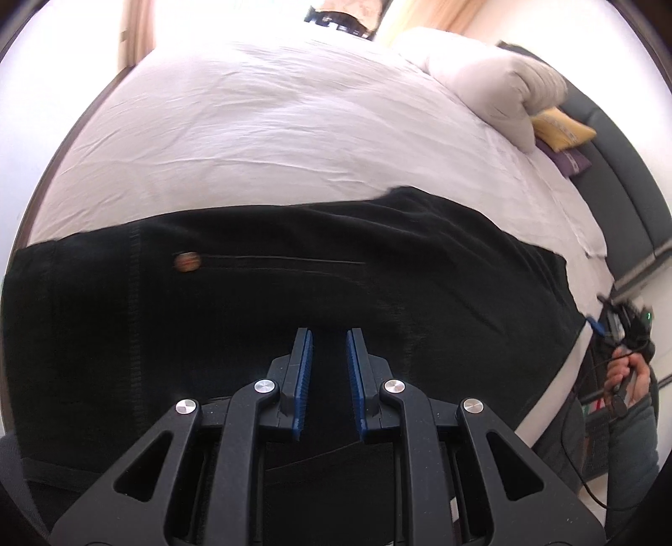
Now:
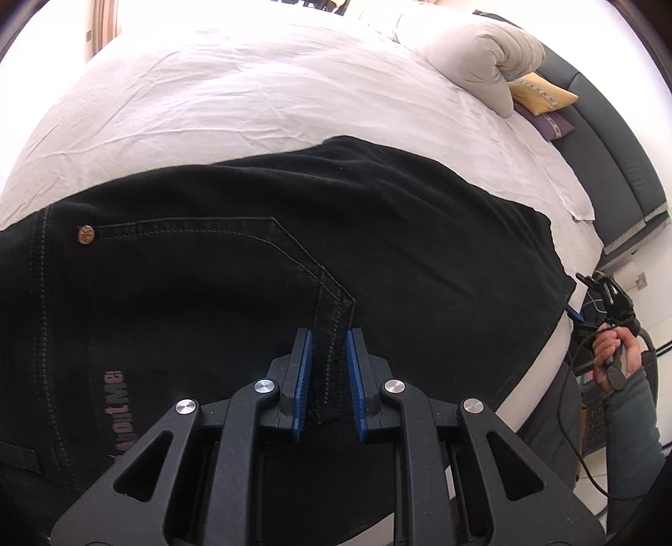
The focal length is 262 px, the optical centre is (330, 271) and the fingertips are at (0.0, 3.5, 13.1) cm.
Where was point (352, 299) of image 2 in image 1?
[421, 335]
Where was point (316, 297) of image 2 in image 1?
[392, 332]
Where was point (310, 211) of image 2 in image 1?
[393, 264]
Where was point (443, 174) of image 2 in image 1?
[482, 223]
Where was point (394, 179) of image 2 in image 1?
[448, 230]
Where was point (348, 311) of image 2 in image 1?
[418, 343]
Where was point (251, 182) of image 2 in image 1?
[346, 232]
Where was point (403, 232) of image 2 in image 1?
[455, 278]
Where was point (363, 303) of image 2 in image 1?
[428, 338]
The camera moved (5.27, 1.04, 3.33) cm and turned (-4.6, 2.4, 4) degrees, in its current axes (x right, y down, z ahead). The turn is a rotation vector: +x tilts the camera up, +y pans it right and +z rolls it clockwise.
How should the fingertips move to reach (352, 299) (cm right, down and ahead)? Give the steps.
Same point in image 1: (421, 335)
Lens distortion: too large to triangulate
Depth ≈ 14.9 cm
Right of the camera = (x − centre x) × depth / focal length = (352 − 330) × 14.9 / 262 = 1.3 cm
Down from the camera = (y − centre y) × depth / focal length = (299 − 271) × 14.9 / 262 = 1.6 cm
From the fingertips = (right, down, depth) − fingertips = (1.3, 1.6, 14.9) − (0.0, 3.5, 13.1) = (1.3, -1.9, 1.8) cm
Between the fingers? no
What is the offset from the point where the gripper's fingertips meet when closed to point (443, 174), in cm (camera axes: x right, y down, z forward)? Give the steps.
Same point in image 1: (482, 223)
Lens distortion: too large to triangulate
Depth ≈ 21.9 cm
Right of the camera ≈ 10.7 cm
Down from the camera ≈ -9.2 cm
From the fingertips = (right, down, depth) − fingertips = (10.7, -9.2, 21.9) − (0.0, 3.5, 13.1) = (10.7, -12.7, 8.8) cm
Between the fingers? no
